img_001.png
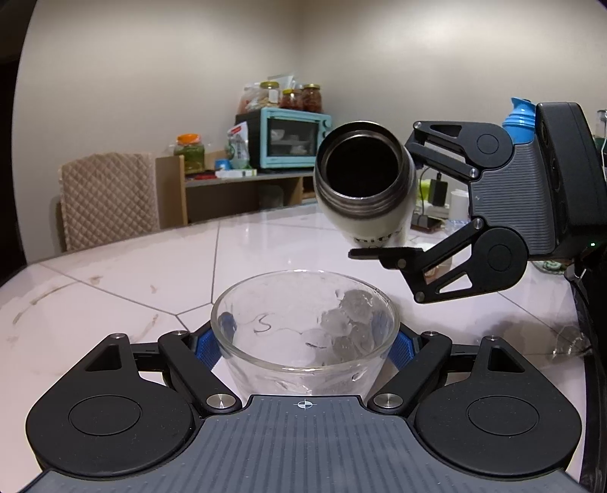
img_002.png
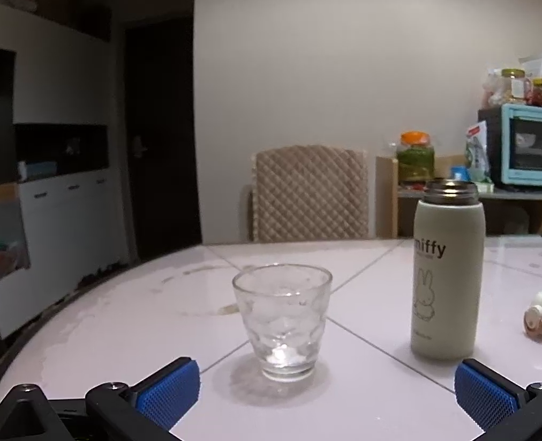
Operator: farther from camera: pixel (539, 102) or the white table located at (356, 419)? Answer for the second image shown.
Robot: Pixel (539, 102)
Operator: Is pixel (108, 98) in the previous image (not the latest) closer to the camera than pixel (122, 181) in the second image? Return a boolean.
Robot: True
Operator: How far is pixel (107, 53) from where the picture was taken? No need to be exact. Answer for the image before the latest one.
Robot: Approx. 0.80 metres
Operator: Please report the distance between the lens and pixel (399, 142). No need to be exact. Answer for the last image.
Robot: Approx. 1.42 metres
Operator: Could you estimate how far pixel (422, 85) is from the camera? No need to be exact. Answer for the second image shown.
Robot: Approx. 1.45 metres
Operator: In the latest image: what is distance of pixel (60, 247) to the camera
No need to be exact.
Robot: Approx. 2.31 metres
